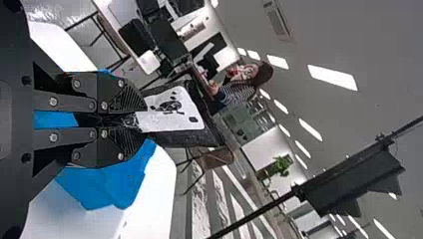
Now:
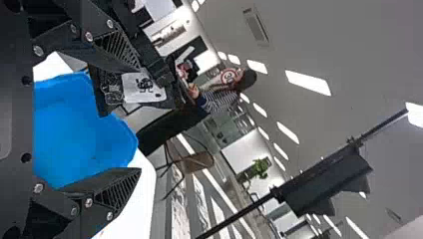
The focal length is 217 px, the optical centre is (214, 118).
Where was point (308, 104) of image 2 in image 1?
[332, 99]
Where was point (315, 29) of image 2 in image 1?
[341, 20]
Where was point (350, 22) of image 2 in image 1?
[381, 11]
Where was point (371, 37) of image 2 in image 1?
[405, 26]
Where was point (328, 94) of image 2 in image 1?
[355, 89]
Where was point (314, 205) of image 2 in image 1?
[339, 205]
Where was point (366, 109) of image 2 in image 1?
[398, 104]
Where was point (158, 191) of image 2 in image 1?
[178, 186]
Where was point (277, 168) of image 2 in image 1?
[299, 166]
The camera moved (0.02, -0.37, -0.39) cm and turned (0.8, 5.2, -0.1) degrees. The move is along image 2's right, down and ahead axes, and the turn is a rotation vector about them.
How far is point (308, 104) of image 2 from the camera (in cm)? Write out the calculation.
Same point in image 1: (332, 99)
Lens distortion: small
With the camera's turn undone = (332, 99) rotated by (-0.8, -5.2, 0.1) degrees = (308, 103)
Parallax in y = 103 − 104 = -1 px, too small to triangulate
Estimated depth ≈ 417.1 cm
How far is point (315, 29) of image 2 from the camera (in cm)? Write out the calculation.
Same point in image 1: (341, 20)
Lens distortion: small
With the camera's turn undone = (341, 20) rotated by (-0.8, -5.2, 0.1) degrees = (315, 28)
Parallax in y = 28 − 29 = -1 px, too small to triangulate
Estimated depth ≈ 288.6 cm
